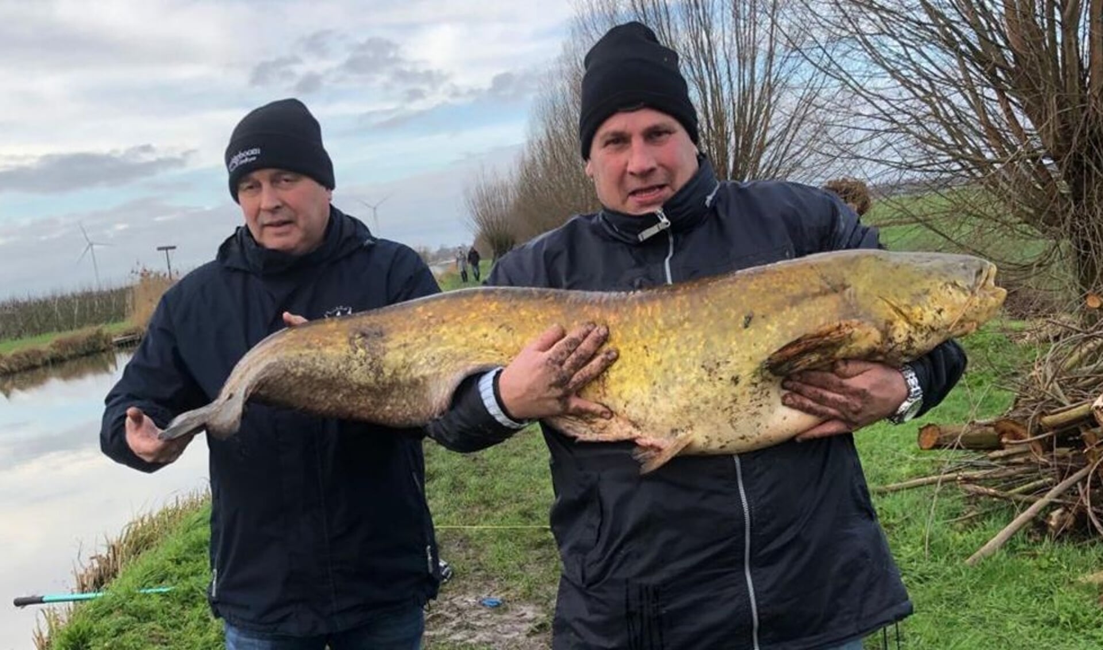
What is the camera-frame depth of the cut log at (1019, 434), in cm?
569.1
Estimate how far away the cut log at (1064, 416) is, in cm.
530.1
